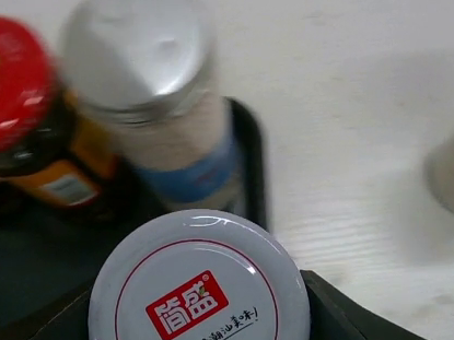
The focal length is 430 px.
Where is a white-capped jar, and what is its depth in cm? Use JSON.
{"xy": [138, 47], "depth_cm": 15.8}
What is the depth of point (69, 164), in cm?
21.9
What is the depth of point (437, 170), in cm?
26.2
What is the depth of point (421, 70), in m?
0.30
